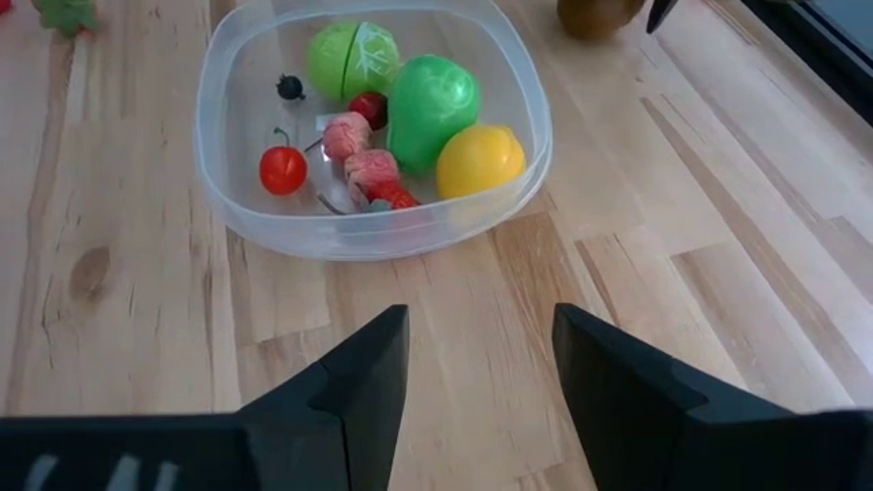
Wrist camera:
Prompt: whats the distance gripper tips -> the tupperware
[meters] A rough figure will do. Digits only.
Response: 0.23

Prompt: With 0.08m more along my pointing direction, would I still be short of the yellow lemon?
Response: yes

Prompt: Would you say the end effector should go up or down, in its camera view, to point directly at the yellow lemon?
Response: up

